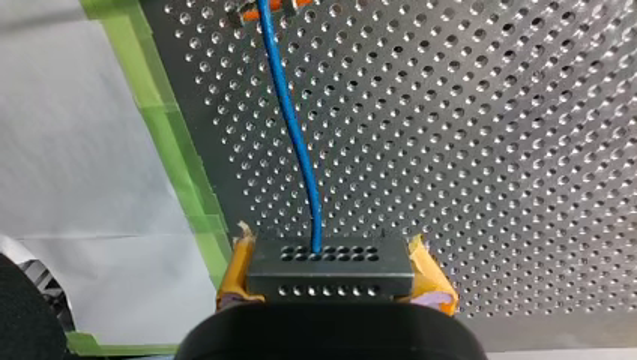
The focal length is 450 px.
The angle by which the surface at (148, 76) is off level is 3 deg.
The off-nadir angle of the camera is 37 deg.
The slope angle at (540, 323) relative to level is 4 deg.
